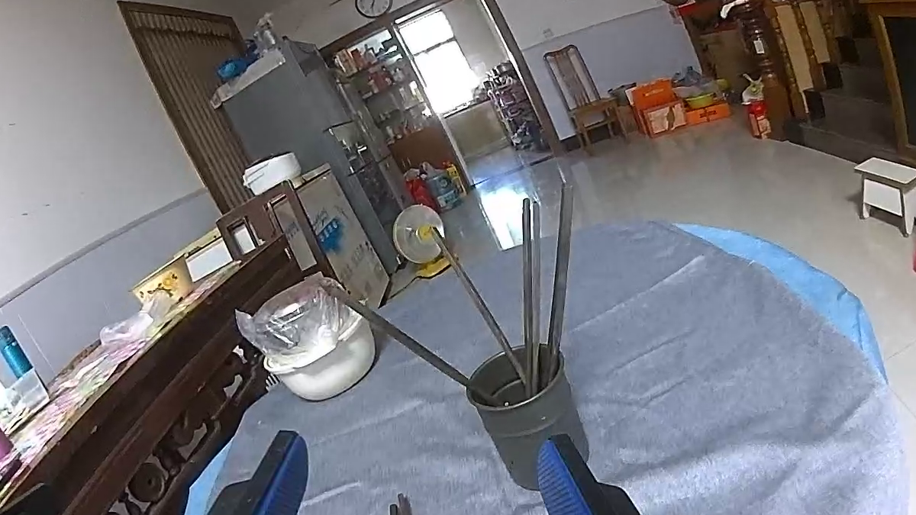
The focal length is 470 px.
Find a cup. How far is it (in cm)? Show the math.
Pixel: (517, 426)
Endpoints: (490, 436), (571, 391)
Size in pixels = sqrt((571 - 490)**2 + (436 - 391)**2) = 93 px
Real size ~ 7.1 cm
Depth = focal length * real size / size in pixels = 470 * 7.1 / 93 = 35.9 cm
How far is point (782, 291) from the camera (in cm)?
38.1
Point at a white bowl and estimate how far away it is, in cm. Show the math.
Pixel: (317, 381)
Endpoints: (283, 383), (374, 345)
Size in pixels = sqrt((374 - 283)**2 + (383 - 345)**2) = 99 px
Real size ~ 15.0 cm
Depth = focal length * real size / size in pixels = 470 * 15.0 / 99 = 71.2 cm
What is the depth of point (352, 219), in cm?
277.0
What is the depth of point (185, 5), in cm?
274.2
